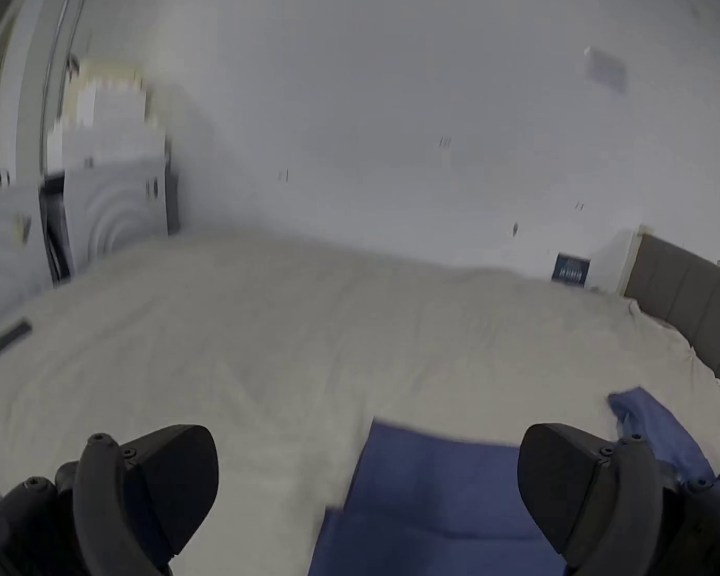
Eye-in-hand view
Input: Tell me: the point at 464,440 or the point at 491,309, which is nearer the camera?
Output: the point at 464,440
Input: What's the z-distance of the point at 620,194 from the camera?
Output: 88.7 cm
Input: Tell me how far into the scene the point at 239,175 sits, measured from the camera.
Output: 119.8 cm
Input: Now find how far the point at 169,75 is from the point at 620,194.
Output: 221.9 cm
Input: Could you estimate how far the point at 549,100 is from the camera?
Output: 83.3 cm
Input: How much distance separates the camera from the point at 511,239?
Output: 107.7 cm
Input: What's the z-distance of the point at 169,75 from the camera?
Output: 104.9 cm
